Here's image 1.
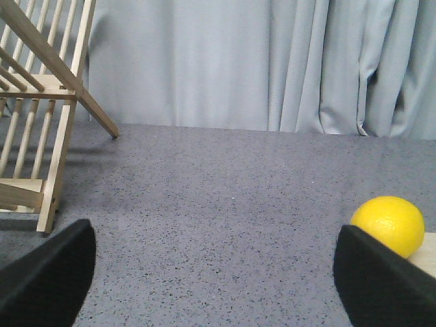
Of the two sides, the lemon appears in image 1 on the right.
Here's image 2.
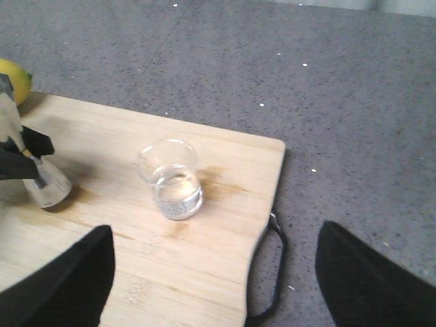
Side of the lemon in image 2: left.
